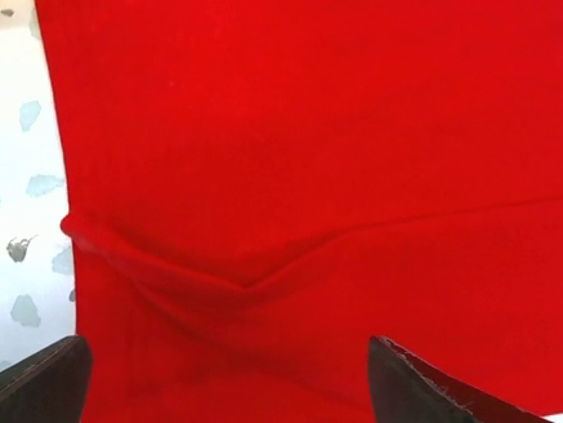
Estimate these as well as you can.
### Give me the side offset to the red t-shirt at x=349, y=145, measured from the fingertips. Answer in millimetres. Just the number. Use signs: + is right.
55

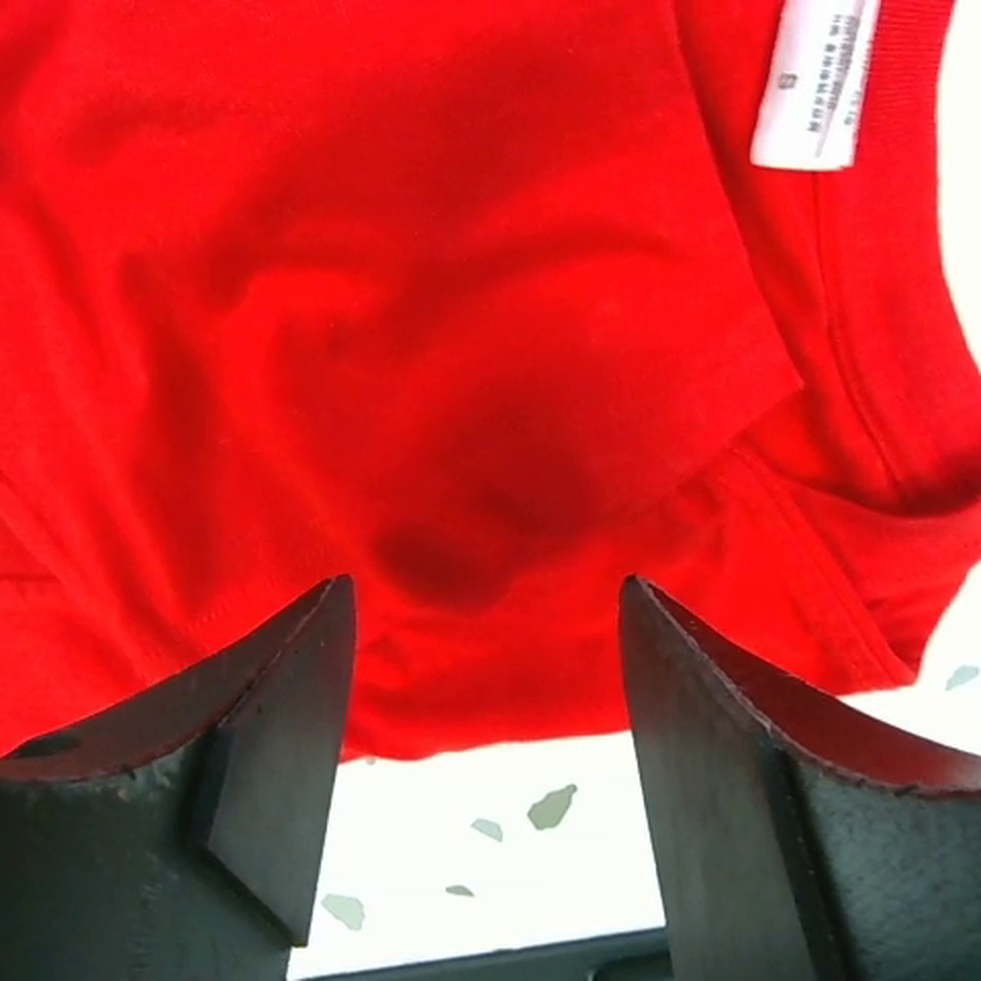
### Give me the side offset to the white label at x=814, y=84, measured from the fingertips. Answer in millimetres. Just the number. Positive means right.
54

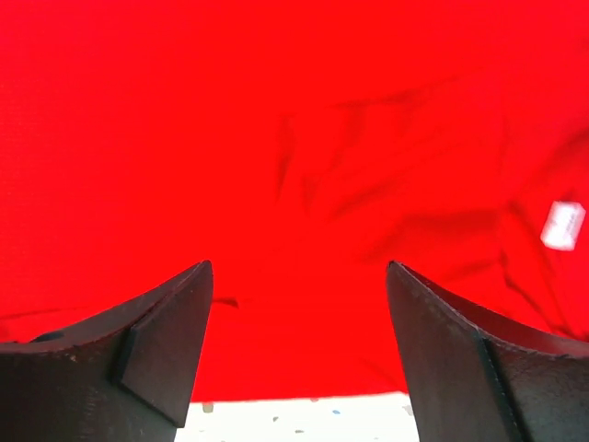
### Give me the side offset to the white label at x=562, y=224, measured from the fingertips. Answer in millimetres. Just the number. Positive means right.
166

